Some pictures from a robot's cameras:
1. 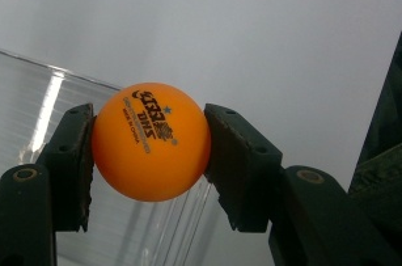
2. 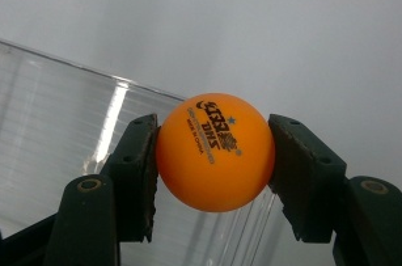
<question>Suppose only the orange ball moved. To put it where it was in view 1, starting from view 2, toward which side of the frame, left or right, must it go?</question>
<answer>left</answer>
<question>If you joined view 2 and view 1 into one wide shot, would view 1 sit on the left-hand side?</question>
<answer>no</answer>
